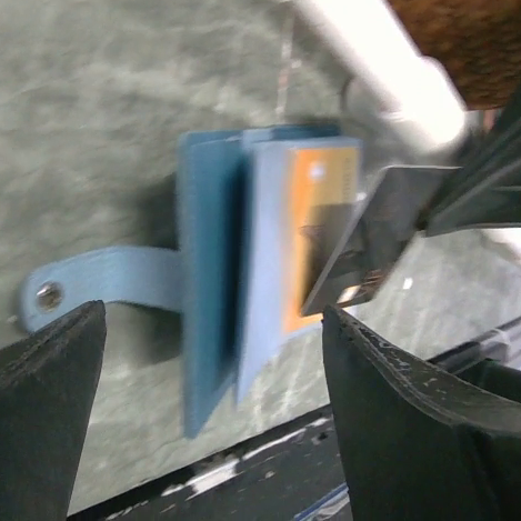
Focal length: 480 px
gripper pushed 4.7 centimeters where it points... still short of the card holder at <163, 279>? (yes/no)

no

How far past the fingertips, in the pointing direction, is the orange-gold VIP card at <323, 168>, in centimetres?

9.3 centimeters

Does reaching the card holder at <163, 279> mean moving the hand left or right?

left

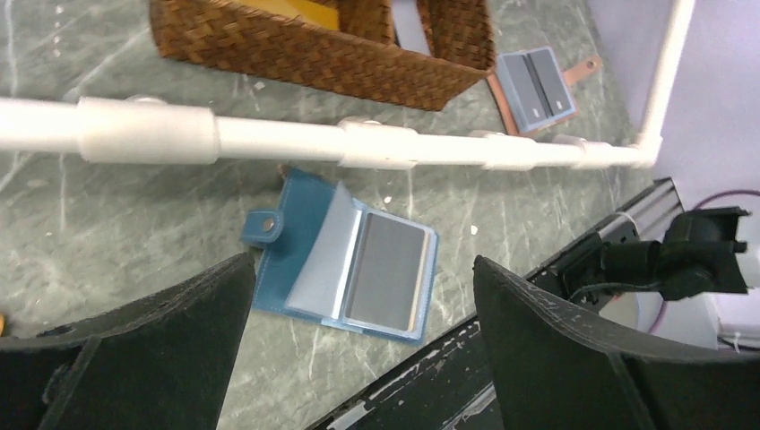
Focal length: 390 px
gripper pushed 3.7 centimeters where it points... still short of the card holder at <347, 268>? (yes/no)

yes

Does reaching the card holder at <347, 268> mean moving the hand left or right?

left

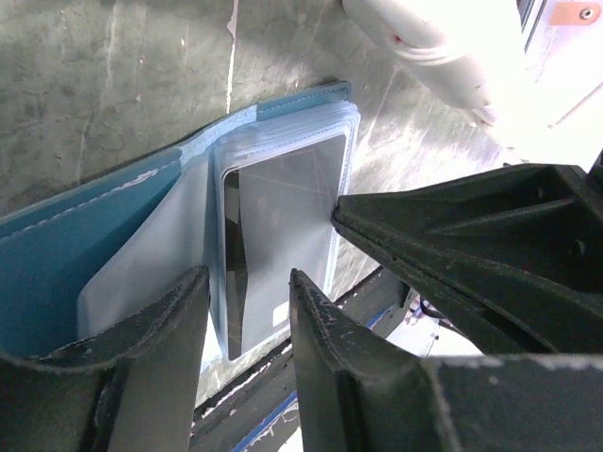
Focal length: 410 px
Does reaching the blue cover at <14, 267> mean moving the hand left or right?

left

